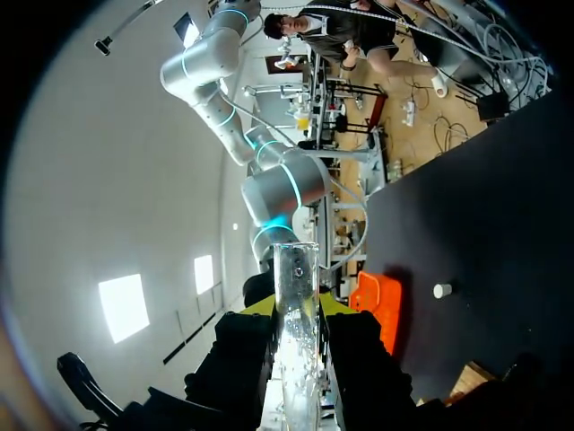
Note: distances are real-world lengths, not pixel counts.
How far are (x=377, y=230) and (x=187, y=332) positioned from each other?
291.7cm

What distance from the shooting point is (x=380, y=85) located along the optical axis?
5.502 feet

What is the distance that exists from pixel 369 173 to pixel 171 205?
260.4 cm

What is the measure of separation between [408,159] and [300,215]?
3898mm

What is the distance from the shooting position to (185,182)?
2.438m

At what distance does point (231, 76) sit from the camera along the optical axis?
3634mm

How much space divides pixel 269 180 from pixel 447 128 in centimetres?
132.2

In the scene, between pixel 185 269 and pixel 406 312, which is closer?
pixel 406 312

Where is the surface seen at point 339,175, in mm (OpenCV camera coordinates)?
(1033, -1190, 4406)

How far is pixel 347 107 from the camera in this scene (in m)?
3.244

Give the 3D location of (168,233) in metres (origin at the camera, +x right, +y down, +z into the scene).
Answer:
(-1.661, 0.102, 2.066)

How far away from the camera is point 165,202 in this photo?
2.001 m

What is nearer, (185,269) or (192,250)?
(185,269)

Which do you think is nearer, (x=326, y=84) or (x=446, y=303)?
(x=446, y=303)

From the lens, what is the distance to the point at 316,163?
0.359 m

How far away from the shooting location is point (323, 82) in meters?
1.560

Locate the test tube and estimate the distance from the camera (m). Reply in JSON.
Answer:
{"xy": [296, 301], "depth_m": 0.096}

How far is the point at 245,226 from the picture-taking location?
5256 millimetres
